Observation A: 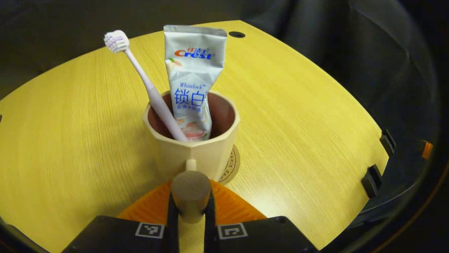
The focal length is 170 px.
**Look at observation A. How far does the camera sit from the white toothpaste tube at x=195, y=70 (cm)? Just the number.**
11

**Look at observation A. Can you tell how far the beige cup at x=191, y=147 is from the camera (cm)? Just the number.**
12

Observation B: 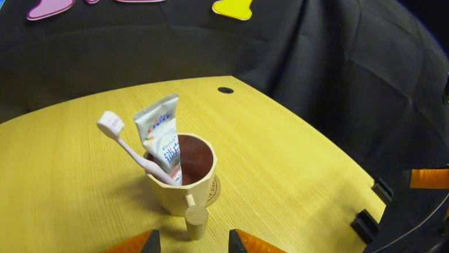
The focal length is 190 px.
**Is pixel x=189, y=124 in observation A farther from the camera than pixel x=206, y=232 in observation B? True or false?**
false

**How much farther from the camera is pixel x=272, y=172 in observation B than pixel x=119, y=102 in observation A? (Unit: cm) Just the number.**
8

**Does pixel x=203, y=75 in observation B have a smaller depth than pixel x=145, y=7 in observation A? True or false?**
false

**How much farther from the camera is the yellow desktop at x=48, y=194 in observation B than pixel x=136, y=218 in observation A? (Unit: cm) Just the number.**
9

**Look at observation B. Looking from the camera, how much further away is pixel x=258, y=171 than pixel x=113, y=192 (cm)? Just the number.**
10

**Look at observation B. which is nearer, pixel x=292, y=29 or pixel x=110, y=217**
pixel x=110, y=217

